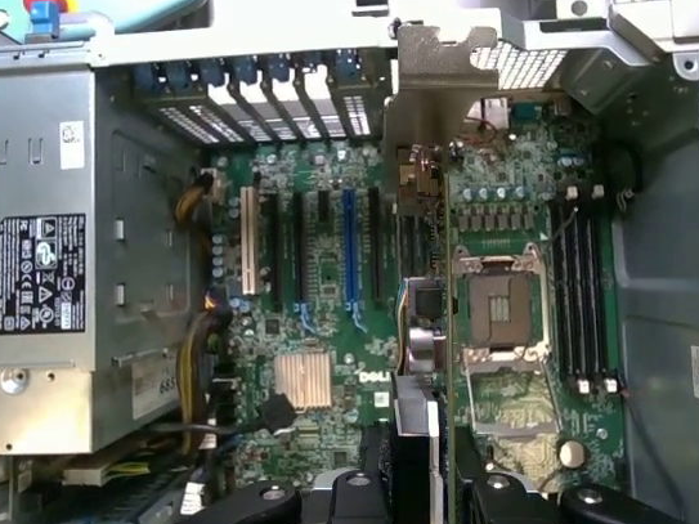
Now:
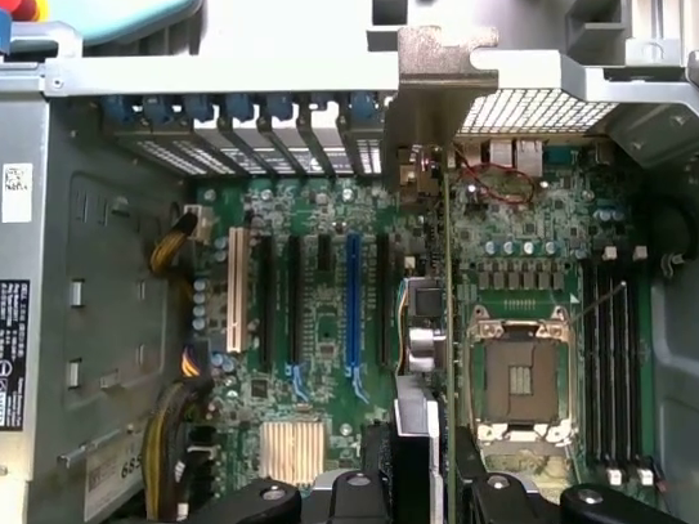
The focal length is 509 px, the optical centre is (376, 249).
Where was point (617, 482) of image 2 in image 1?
[585, 390]
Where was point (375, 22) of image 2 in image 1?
[358, 3]
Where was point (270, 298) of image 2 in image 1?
[279, 248]
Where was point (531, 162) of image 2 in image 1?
[498, 116]
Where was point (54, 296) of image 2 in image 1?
[104, 228]
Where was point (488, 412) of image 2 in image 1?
[472, 338]
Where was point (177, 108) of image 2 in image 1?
[194, 77]
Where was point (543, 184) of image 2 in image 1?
[512, 137]
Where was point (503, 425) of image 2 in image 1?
[486, 349]
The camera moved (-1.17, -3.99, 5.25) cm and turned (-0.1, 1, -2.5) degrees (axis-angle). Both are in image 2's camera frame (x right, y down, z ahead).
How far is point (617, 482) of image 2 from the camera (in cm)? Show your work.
Same point in image 1: (585, 390)
Lens distortion: small
Corrected for the turn = (585, 390) rotated by (0.1, -1, 2.5) degrees = (568, 397)
Shift in y = 397 − 482 = -85 px
Pixels from centre = 397 − 249 = 148 px
Depth = (focal length × move down − pixels from centre × move ahead) ÷ shift = (509 × (-3.99) − 148 × 5.25) ÷ (-85) = (-2030.91 − 777) ÷ (-85) = -2807.91 ÷ (-85) = 33.0 cm
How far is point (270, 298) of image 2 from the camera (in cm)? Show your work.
Same point in image 1: (279, 248)
Lens distortion: small
Corrected for the turn = (279, 248) rotated by (0.1, -1, 2.5) degrees = (270, 243)
Shift in y = 243 − 298 = -55 px
Pixels from centre = 243 − 249 = -6 px
Depth = (focal length × move down − pixels from centre × move ahead) ÷ shift = (509 × (-3.99) − (-6) × 5.25) ÷ (-55) = (-2030.91 − (-31.5)) ÷ (-55) = -1999.41 ÷ (-55) = 36.4 cm
